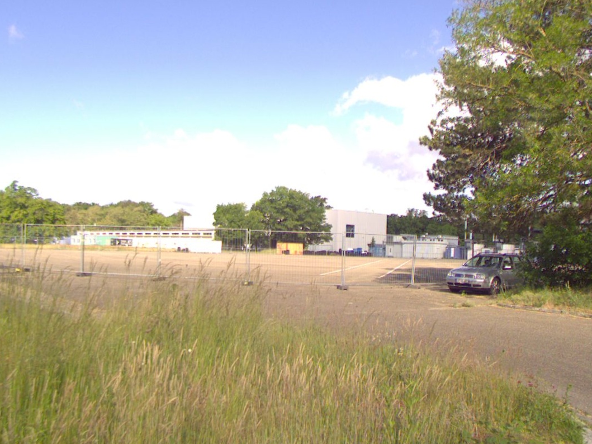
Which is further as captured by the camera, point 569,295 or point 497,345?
point 569,295

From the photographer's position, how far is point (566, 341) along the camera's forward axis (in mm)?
9421

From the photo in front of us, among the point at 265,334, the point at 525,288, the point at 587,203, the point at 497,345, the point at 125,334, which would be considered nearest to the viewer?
the point at 125,334

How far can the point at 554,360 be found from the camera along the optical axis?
778 cm

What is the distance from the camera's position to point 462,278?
19.7m

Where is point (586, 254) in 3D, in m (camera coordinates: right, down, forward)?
(8.47, 0.93, 16.42)

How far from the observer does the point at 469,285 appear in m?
19.4

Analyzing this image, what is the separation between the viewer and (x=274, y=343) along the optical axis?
6.40 m

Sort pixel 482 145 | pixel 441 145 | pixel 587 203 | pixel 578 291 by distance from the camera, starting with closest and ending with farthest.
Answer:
pixel 578 291
pixel 587 203
pixel 482 145
pixel 441 145

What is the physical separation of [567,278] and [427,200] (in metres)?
7.81

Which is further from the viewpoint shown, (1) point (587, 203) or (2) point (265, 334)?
(1) point (587, 203)

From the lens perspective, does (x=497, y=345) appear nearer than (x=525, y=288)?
Yes

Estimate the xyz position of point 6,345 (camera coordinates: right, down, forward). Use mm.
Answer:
(-2077, 851, 3888)

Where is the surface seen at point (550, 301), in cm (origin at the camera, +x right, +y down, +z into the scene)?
(704, 214, 1544)

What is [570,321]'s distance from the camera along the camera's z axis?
40.8 feet

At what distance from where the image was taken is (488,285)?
1910 cm

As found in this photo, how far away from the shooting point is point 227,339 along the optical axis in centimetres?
545

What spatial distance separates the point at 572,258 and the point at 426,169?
1113cm

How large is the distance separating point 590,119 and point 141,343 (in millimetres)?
13128

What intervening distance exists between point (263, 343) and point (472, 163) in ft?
63.0

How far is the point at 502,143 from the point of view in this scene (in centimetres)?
2380

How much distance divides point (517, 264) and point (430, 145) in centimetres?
712

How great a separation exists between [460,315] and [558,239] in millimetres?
5845
